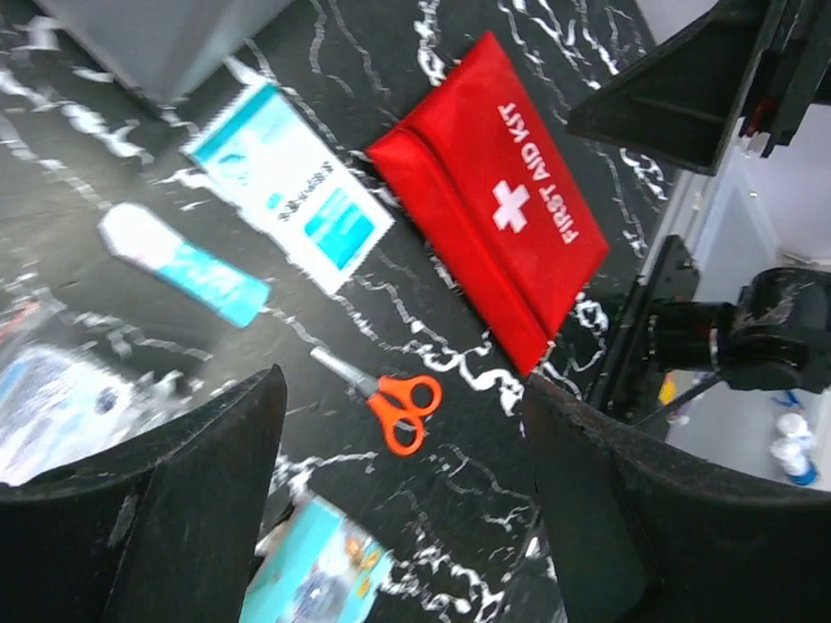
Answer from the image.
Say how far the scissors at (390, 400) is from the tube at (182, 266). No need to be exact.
About 14 centimetres
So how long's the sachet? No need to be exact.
About 10 centimetres
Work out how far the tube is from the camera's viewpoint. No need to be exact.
About 23 centimetres
